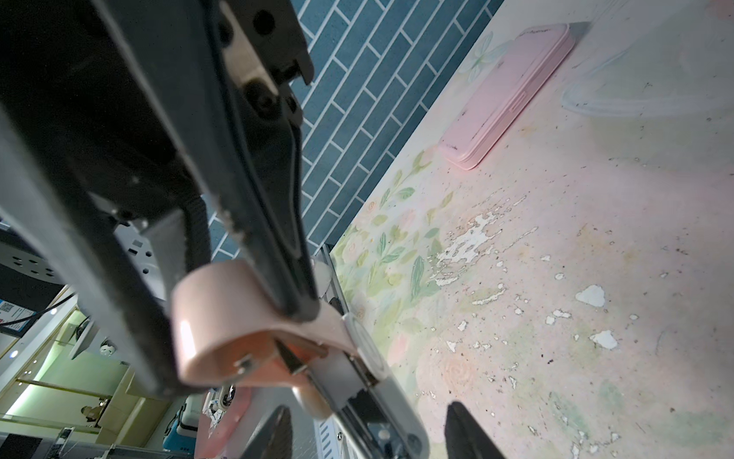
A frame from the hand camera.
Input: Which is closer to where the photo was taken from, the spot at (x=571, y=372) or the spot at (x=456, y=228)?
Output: The spot at (x=571, y=372)
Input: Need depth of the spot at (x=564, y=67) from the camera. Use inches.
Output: 15.8 inches
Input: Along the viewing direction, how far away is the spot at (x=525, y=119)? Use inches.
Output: 16.1 inches
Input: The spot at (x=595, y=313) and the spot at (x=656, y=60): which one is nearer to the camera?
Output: The spot at (x=595, y=313)
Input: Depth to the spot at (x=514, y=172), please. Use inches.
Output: 15.0 inches
